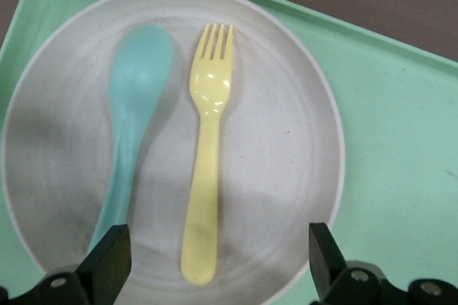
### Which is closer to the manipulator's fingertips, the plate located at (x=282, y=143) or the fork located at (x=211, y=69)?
the plate

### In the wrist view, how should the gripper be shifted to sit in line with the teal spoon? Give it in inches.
1.8 inches to the left, 3.2 inches up

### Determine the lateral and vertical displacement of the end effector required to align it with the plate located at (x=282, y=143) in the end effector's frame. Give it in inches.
1.4 inches to the right, 1.3 inches up

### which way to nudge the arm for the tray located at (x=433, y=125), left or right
right

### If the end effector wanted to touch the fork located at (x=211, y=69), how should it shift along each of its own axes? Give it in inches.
0.3 inches to the left, 3.1 inches up, 2.0 inches forward

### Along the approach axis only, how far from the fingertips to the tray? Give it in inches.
2.1 inches

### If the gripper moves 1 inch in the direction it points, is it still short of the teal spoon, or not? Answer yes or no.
yes

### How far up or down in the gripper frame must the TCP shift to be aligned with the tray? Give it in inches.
1.7 inches up

